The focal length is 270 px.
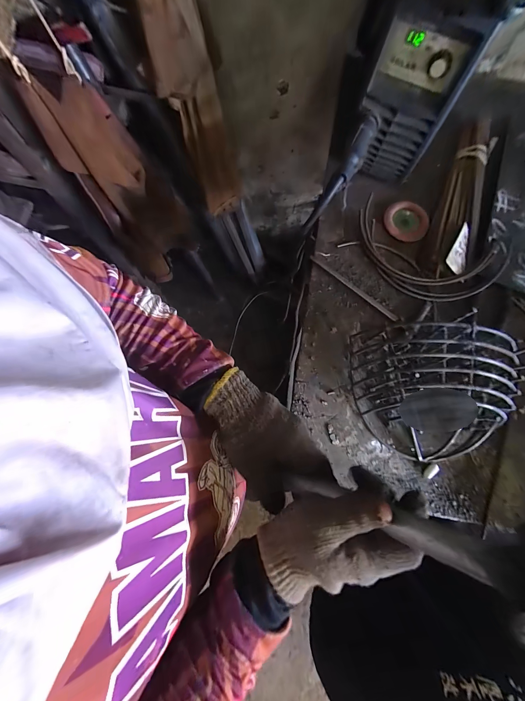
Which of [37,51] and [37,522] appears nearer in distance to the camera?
[37,522]

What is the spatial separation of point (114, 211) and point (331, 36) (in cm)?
65.0

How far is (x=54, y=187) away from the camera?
63.0 centimetres

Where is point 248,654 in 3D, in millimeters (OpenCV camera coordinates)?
(-12, 248, 217)

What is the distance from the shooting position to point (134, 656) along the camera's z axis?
17.6 cm

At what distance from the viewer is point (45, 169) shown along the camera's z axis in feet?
1.916

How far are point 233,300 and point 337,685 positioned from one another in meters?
1.360

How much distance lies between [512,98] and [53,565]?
3.368ft

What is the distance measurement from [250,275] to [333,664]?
1.380 meters

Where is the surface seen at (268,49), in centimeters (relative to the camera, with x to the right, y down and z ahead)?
(1.6, -74.2, 65.7)

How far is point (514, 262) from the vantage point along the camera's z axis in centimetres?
46.4

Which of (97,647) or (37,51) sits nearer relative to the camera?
(97,647)

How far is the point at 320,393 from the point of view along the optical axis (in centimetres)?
41.9

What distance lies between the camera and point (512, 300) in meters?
0.473

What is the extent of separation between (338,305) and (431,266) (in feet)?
0.571

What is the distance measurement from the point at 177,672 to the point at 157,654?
4.2cm

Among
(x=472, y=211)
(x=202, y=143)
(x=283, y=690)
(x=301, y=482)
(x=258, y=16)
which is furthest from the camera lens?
(x=283, y=690)

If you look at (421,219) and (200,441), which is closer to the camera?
(200,441)

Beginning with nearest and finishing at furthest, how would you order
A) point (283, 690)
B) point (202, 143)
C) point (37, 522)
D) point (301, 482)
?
1. point (37, 522)
2. point (301, 482)
3. point (202, 143)
4. point (283, 690)

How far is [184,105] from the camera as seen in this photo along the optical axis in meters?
0.661

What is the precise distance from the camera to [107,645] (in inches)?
6.23

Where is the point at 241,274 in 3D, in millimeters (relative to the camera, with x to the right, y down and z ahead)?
(-104, -379, 1327)

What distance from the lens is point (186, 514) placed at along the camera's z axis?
246mm
